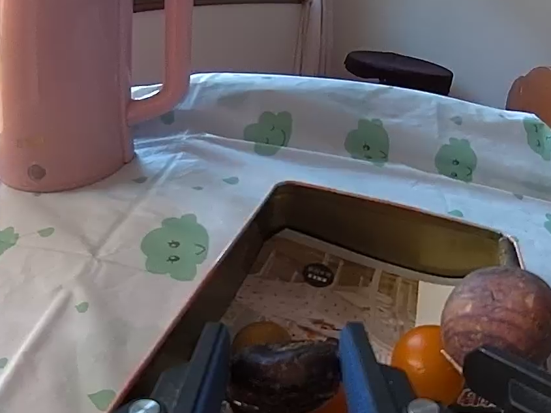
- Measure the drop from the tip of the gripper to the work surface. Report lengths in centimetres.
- 5.3 centimeters
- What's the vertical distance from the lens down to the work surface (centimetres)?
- 15.6 centimeters
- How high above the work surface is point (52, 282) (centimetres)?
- 0.0 centimeters
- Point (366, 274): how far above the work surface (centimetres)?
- 0.0 centimeters
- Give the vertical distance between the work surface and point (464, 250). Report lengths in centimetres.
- 2.6 centimeters
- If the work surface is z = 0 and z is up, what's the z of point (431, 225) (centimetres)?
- 3.7 centimeters
